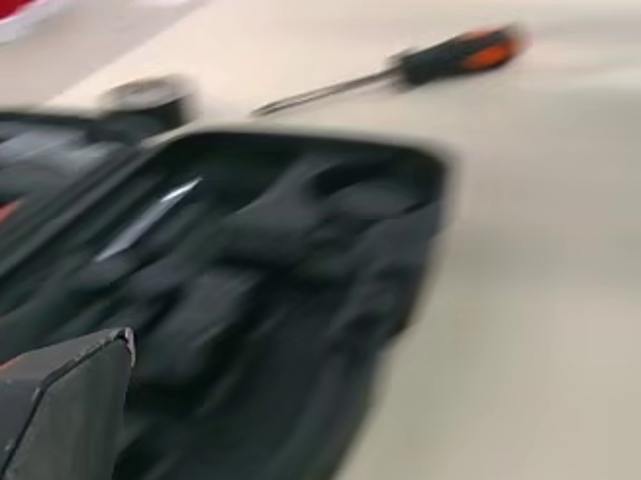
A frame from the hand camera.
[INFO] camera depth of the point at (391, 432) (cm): 21.9
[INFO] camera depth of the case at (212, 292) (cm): 25.4
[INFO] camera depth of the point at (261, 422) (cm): 20.7
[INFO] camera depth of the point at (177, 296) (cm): 25.7
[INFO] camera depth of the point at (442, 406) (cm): 22.6
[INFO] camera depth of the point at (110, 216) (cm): 31.0
